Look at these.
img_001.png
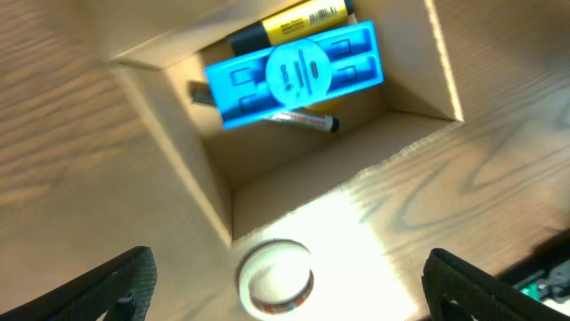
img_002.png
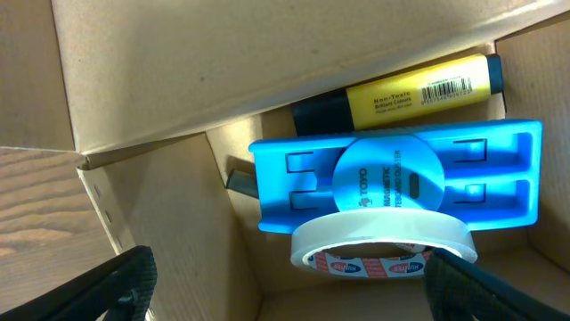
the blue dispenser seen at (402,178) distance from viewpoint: 135 millimeters
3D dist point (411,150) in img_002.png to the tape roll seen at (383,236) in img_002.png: 44 millimeters
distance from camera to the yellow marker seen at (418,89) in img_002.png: 154 millimeters
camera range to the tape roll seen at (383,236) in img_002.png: 114 millimeters
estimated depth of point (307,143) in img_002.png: 150 millimeters
